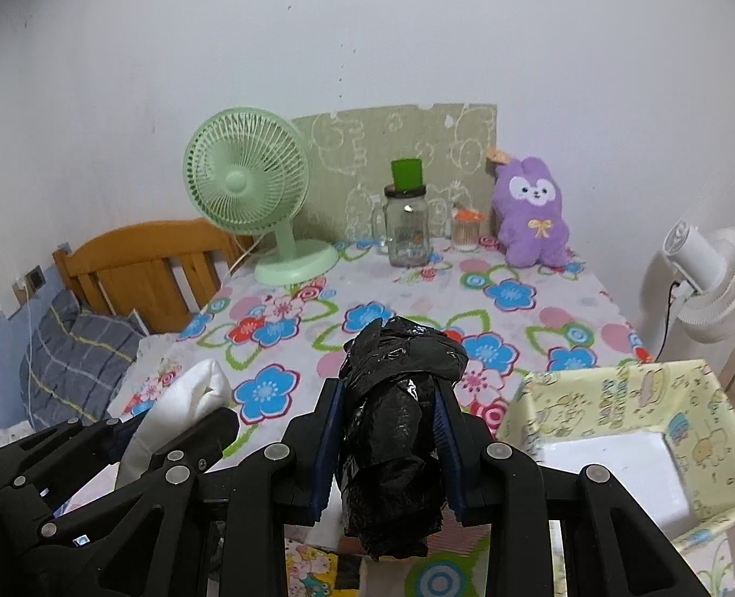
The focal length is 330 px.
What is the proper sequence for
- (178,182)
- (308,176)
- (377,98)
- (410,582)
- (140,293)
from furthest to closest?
(140,293) → (178,182) → (377,98) → (308,176) → (410,582)

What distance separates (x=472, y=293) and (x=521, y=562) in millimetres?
472

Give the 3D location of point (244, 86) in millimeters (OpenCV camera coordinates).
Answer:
(-265, -447, 563)

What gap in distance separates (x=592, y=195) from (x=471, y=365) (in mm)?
519

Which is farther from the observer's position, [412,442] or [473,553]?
[473,553]

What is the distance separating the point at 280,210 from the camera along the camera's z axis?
49.9 centimetres

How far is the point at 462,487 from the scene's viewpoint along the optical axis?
0.07 metres

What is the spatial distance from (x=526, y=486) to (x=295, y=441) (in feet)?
0.20

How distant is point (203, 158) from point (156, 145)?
39.1 cm

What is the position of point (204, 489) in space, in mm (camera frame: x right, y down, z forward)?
(-42, 47, 65)

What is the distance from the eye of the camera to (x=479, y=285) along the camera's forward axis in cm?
50.6

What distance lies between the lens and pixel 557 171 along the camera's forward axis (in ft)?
1.85

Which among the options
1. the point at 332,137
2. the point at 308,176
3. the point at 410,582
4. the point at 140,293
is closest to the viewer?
the point at 410,582

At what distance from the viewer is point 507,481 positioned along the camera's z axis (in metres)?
0.06

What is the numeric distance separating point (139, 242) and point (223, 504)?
95.5cm

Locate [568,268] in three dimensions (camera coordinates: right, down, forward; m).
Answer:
(0.358, -0.055, 0.514)

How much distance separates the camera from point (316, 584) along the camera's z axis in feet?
0.54

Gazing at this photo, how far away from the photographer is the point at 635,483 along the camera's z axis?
184 millimetres

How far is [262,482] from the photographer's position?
0.07m

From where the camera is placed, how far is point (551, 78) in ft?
1.53

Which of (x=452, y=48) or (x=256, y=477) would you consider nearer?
(x=256, y=477)

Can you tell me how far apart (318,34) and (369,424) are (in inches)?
27.12

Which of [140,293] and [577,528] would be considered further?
[140,293]
